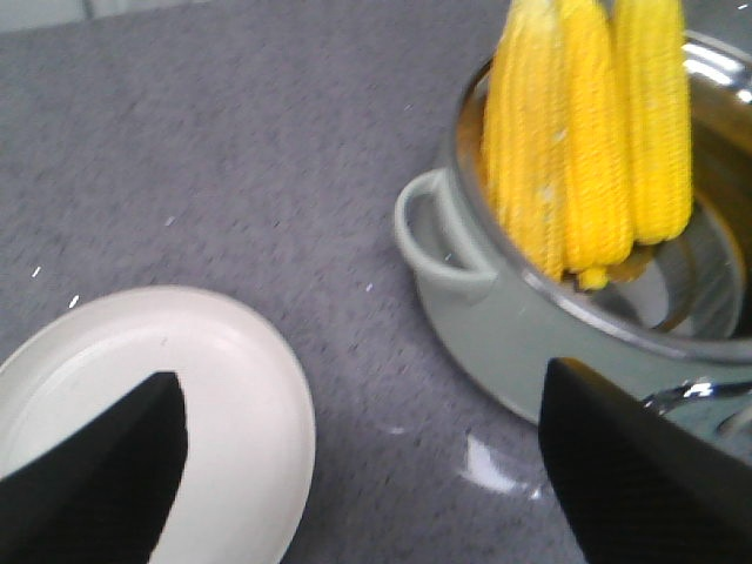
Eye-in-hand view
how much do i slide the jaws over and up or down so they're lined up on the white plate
63mm left and 175mm down.
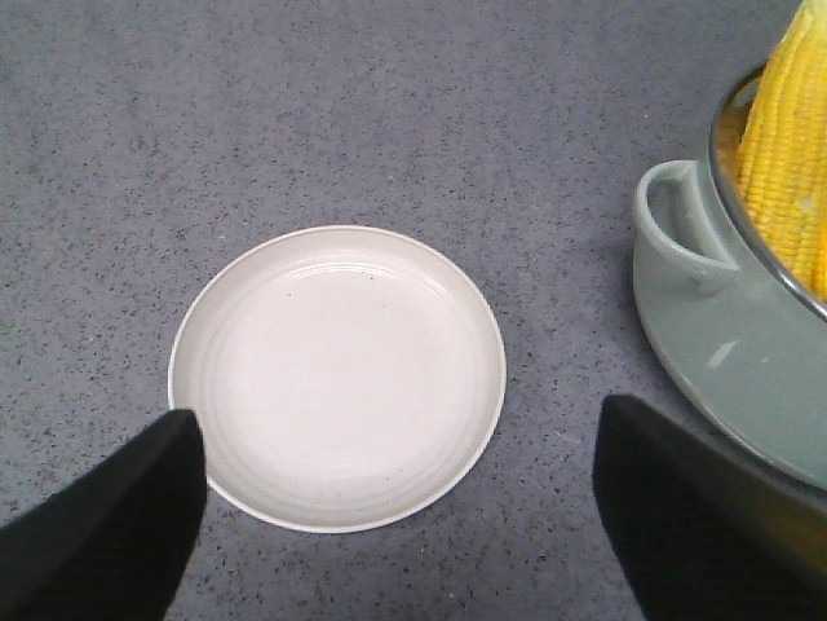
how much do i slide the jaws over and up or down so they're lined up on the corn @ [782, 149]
202mm right and 14mm up.
